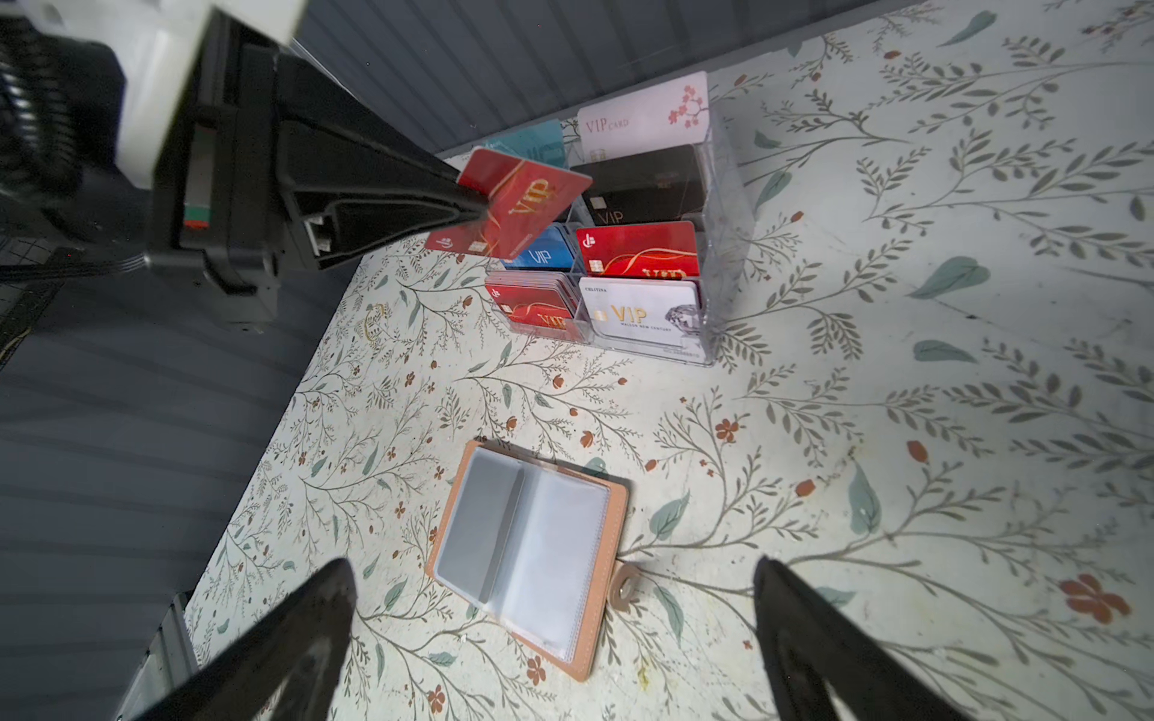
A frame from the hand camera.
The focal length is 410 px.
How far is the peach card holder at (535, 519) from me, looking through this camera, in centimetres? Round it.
28 cm
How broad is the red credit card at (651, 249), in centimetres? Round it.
3 cm
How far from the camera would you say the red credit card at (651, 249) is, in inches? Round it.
10 in
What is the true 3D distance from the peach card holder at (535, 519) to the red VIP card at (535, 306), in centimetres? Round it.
15 cm
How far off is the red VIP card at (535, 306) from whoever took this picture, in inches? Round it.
13 in
